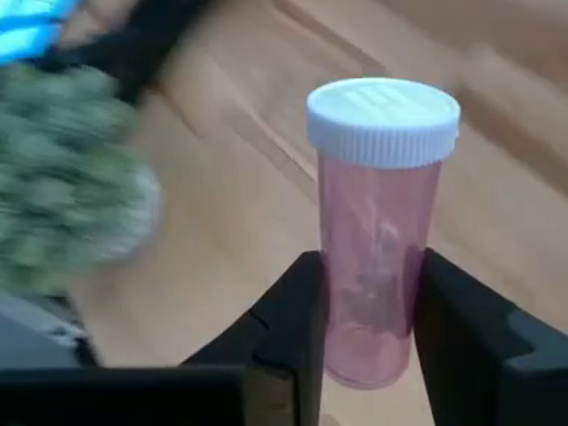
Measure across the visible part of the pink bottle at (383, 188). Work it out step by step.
Actual size ≈ 6.8 cm
Edges: (383, 78), (383, 386)
Size in the image = 386 - 78 = 308 px
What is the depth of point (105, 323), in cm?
37.6
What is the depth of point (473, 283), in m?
0.09
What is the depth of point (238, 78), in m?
0.37
